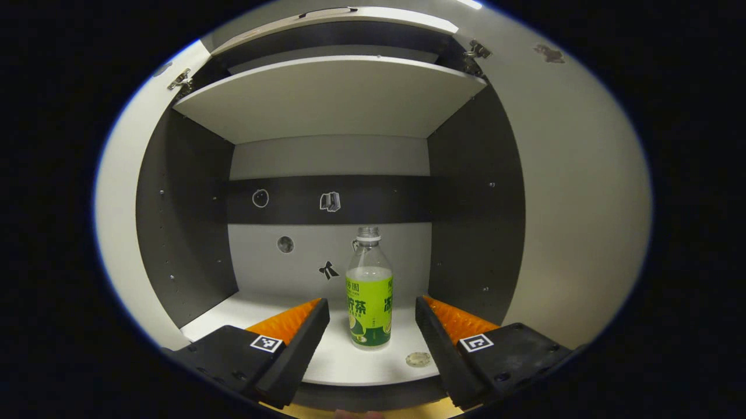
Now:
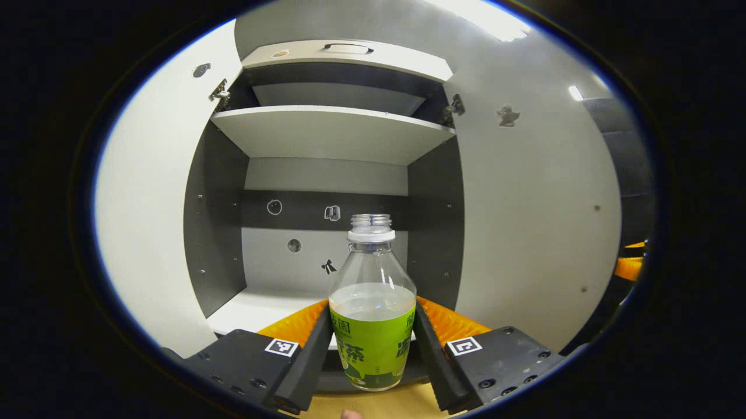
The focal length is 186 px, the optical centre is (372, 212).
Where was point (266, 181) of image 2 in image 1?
[252, 169]
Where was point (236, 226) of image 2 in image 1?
[220, 223]
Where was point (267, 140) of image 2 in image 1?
[242, 119]
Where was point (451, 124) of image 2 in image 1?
[478, 74]
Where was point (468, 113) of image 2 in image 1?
[496, 55]
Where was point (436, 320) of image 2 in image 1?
on the gripper
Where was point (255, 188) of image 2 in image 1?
[240, 178]
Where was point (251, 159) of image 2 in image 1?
[236, 146]
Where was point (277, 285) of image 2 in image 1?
[270, 290]
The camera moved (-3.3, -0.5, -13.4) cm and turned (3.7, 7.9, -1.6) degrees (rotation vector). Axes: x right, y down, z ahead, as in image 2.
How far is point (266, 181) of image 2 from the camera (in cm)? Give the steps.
Same point in image 1: (252, 169)
Lens distortion: too large to triangulate
Depth by eye ~ 47.7 cm
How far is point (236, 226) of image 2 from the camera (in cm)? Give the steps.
Same point in image 1: (220, 223)
Lens distortion: too large to triangulate
Depth by eye ~ 40.6 cm
